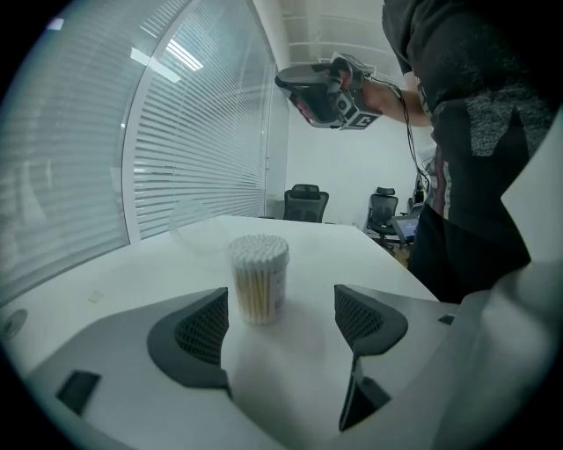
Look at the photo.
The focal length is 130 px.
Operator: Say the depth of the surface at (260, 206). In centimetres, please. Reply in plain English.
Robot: The surface at (260, 206) lies at roughly 118.9 centimetres from the camera.
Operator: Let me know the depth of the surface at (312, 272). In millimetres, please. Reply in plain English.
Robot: Looking through the camera, the surface at (312, 272) is about 217 millimetres away.
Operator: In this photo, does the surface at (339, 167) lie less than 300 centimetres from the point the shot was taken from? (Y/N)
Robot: Y
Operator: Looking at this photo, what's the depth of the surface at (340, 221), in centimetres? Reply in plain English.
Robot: In this image, the depth of the surface at (340, 221) is roughly 247.0 centimetres.
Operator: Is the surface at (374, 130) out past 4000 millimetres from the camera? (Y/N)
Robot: N
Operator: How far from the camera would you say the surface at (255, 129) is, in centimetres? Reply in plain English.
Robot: The z-distance from the camera to the surface at (255, 129) is 84.5 centimetres.
